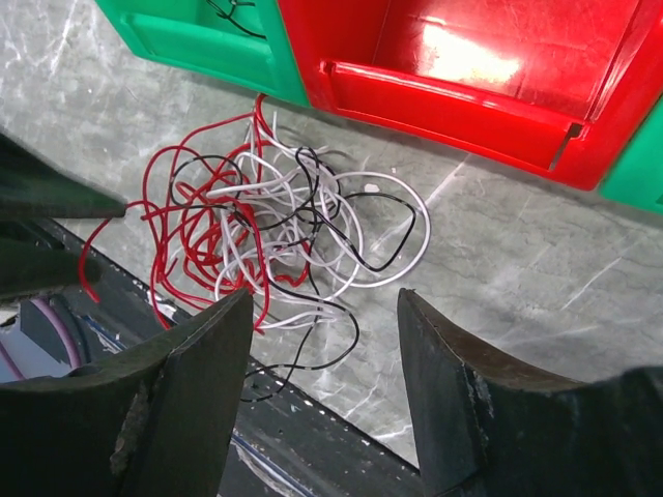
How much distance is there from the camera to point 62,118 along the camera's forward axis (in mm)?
317

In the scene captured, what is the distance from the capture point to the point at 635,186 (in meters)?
0.13

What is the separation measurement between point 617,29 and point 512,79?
39 millimetres

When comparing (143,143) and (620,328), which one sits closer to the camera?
(620,328)

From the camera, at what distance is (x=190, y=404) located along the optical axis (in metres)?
0.09

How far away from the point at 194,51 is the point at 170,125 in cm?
8.0

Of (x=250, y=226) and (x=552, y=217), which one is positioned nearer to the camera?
(x=552, y=217)

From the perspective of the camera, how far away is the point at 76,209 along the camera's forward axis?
15.2 cm

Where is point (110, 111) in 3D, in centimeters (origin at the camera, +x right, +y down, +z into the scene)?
(-16.5, -9.8, 29.2)

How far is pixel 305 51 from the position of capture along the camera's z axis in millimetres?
158

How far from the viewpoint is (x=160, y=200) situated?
0.929 feet

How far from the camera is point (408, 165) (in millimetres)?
200

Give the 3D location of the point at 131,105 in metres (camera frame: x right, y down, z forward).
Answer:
(-0.145, -0.098, 0.281)

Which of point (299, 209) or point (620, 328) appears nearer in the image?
point (620, 328)

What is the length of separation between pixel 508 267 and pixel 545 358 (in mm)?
45

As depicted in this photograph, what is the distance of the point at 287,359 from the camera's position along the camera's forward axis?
25.5cm
